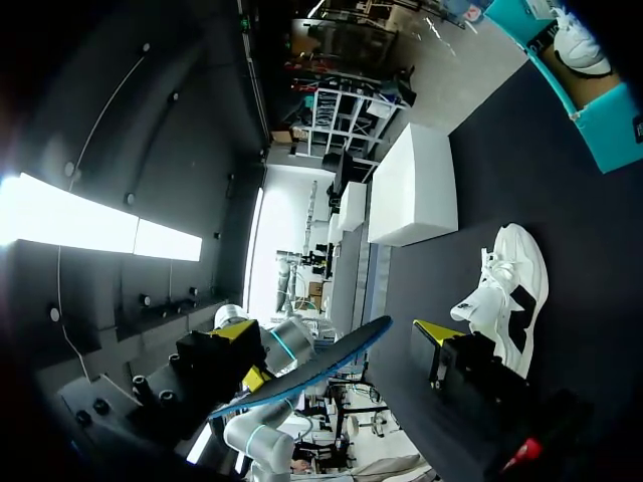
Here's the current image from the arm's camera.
the depth at pixel (x=205, y=126)? I need it in metres. Format: JSON

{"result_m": 2.78}

What's the camera depth reading for pixel (x=286, y=192)? I need it in metres. Format: JSON

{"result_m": 4.91}

Estimate the distance from the camera to pixel (x=236, y=202). I need it in metres. Format: JSON

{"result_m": 4.59}

Could you tell me how far apart pixel (x=236, y=202) and pixel (x=286, y=192) really are? I need it in metres. Format: JSON

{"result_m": 1.26}

Which would the camera see as farther away: pixel (x=298, y=413) or pixel (x=198, y=180)? Format: JSON

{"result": "pixel (x=298, y=413)"}

how far is pixel (x=205, y=126) from pixel (x=298, y=413) in real life
I need it in metres. Format: JSON

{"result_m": 6.16}

between pixel (x=436, y=362) and pixel (x=205, y=309) which is further from camera
Format: JSON

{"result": "pixel (x=205, y=309)"}

